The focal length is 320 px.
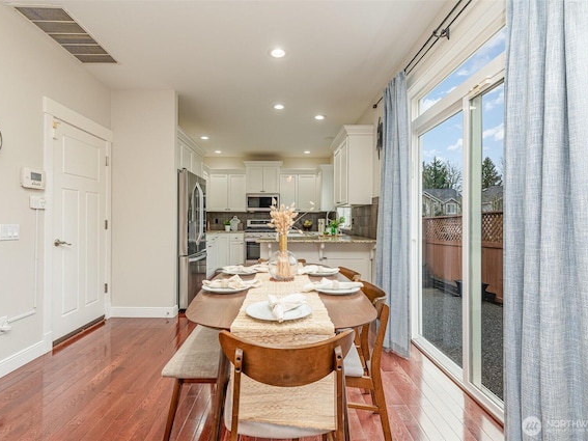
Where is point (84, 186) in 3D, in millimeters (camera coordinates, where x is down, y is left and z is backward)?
(-358, 2197, -3290)

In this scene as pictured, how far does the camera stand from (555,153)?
4.01 ft

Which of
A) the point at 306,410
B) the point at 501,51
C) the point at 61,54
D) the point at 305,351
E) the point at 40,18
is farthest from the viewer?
the point at 61,54

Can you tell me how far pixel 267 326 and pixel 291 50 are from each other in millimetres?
2558

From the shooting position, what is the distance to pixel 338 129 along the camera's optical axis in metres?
5.53

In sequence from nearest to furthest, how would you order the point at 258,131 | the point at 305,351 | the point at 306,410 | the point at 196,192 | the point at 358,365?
the point at 305,351
the point at 306,410
the point at 358,365
the point at 196,192
the point at 258,131

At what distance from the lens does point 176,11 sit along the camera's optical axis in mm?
2324

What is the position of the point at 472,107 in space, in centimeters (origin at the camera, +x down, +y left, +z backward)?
(-74, -116, -213)

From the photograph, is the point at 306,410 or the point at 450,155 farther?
the point at 450,155

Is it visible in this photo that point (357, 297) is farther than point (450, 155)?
No

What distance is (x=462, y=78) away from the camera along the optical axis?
227 cm

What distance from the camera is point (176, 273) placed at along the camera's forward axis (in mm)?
3876

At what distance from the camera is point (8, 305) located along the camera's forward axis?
7.68 ft

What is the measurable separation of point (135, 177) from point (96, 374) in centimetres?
221

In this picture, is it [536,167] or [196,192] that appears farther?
[196,192]

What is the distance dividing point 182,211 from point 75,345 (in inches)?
68.8

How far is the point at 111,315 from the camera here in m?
3.72

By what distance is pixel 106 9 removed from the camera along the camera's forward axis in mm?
2307

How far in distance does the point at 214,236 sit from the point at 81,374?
13.0 ft

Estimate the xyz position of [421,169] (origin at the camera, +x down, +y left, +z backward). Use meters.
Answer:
(-0.47, -1.19, -3.03)

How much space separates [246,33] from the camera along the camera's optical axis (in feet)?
8.58

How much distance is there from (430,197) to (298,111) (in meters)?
2.46

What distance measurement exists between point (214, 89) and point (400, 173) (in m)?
2.37
